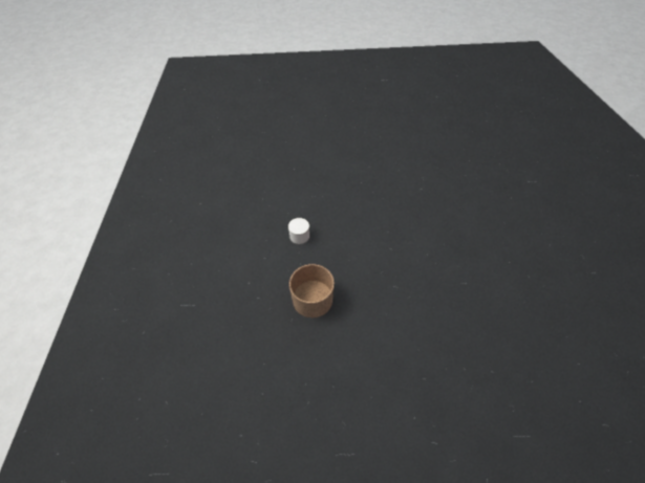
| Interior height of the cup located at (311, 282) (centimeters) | 4 |
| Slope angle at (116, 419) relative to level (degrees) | 0 |
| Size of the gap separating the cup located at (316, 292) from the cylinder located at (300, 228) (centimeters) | 8 |
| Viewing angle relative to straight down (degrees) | 38 |
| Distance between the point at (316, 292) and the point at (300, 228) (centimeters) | 11 |
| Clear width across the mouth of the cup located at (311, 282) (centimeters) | 6 |
